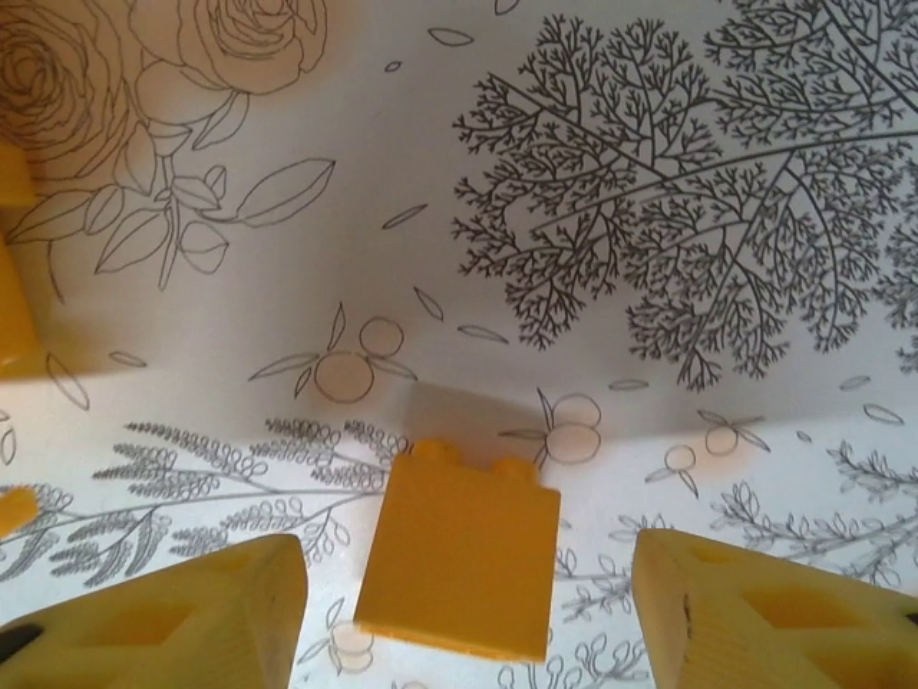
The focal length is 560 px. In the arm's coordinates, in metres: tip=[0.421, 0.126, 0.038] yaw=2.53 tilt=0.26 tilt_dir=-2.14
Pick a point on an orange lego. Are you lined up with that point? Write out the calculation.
Orange lego: pixel (461, 567)
Where the gripper would land: (470, 539)
Offset right in the picture: about -0.002 m
Offset up in the picture: about -0.004 m
Picture right, in the arm's axes = (cos(yaw), sin(yaw)) = (cos(2.53), sin(2.53)) = (-0.819, 0.574)
Picture up, in the arm's axes = (-sin(yaw), cos(yaw)) = (-0.574, -0.819)
Move = offset right * picture right + offset up * picture up = -0.002 * (-0.819, 0.574) + (-0.004) * (-0.574, -0.819) = (0.004, 0.002) m
New position = tip + move = (0.421, 0.126) + (0.004, 0.002) = (0.425, 0.128) m
Length of the move = sqrt(0.004^2 + 0.002^2) = 0.004 m
Lined up (within 0.02 m)? 0.004 < 0.02, so yes
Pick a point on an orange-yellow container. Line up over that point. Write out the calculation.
Orange-yellow container: pixel (17, 329)
Where the gripper would land: (470, 539)
Offset right in the picture: about -0.085 m
Offset up in the picture: about 0.038 m
Picture right, in the arm's axes = (cos(yaw), sin(yaw)) = (cos(2.53), sin(2.53)) = (-0.819, 0.574)
Picture up, in the arm's axes = (-sin(yaw), cos(yaw)) = (-0.574, -0.819)
Move = offset right * picture right + offset up * picture up = -0.085 * (-0.819, 0.574) + 0.038 * (-0.574, -0.819) = (0.048, -0.080) m
New position = tip + move = (0.421, 0.126) + (0.048, -0.080) = (0.469, 0.046) m
Length of the move = sqrt(0.048^2 + (-0.080)^2) = 0.093 m
Lined up before the move (within 0.02 m)? 0.093 >= 0.02, so no
